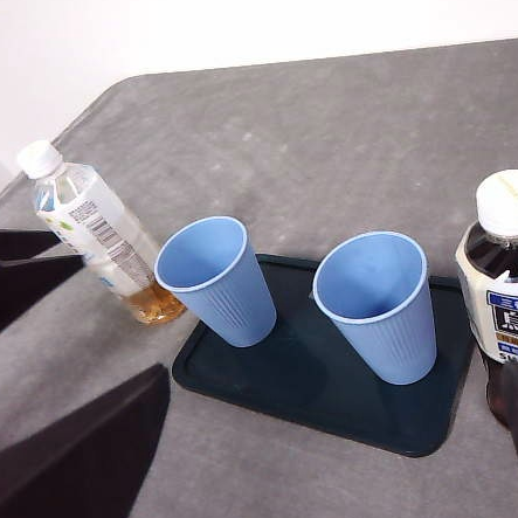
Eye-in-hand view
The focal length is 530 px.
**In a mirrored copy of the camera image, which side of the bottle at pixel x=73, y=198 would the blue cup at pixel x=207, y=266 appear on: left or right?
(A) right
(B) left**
B

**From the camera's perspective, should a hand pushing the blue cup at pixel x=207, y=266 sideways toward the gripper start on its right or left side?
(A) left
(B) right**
A

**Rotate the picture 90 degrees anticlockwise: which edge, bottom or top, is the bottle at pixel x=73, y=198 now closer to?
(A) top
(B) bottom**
B

